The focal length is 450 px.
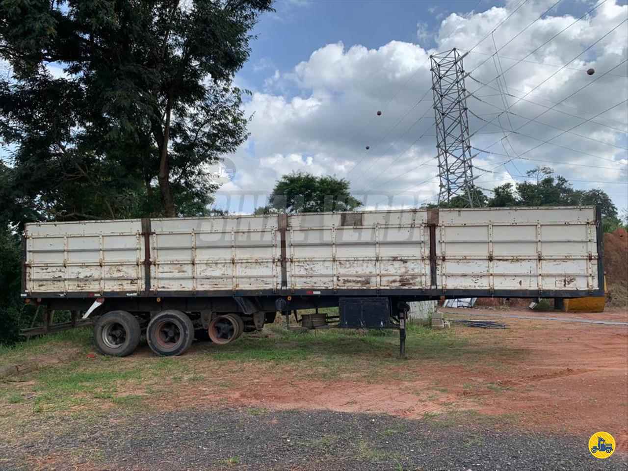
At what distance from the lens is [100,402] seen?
6.05 metres

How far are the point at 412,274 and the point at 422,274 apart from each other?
0.18 m

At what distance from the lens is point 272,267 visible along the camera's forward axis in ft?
28.3

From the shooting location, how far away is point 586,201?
36750 mm

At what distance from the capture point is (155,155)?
1439 centimetres

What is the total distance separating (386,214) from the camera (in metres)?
8.23

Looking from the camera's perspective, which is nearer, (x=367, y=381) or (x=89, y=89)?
(x=367, y=381)

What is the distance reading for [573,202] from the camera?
34.9 m

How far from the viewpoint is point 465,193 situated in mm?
26156

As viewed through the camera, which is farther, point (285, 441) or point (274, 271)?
point (274, 271)

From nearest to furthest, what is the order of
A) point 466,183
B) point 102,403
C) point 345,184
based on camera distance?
point 102,403
point 466,183
point 345,184

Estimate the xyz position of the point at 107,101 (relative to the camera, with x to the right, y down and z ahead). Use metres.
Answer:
(-5.02, -3.25, 11.06)

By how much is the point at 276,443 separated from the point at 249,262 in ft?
15.0

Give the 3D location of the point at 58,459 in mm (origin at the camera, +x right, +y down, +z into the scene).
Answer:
(-2343, 2055, 4172)

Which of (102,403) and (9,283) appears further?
(9,283)

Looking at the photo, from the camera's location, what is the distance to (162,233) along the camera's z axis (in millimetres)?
8977

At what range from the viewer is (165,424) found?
201 inches

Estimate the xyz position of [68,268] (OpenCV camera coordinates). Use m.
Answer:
(-4.99, 0.66, 9.27)

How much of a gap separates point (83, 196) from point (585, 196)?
39.4 meters

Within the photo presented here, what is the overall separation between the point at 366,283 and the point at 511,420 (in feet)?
11.9

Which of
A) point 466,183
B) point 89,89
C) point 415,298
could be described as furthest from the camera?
point 466,183

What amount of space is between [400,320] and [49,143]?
1061 centimetres

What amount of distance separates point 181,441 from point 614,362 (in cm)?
806
